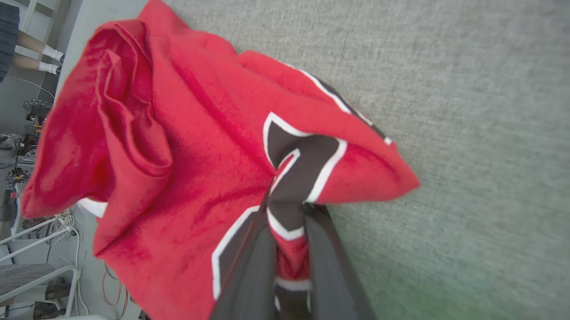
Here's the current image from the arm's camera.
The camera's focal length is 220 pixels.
* **the surface at column 255, row 241 distance from lens:** 2.6 inches
* **depth at the surface at column 385, row 231:** 3.2 inches
* **the surface at column 509, row 286 depth estimate:** 2.5 inches
* **proximity winner the surface at column 155, row 162 vs the surface at column 355, row 84:** the surface at column 355, row 84
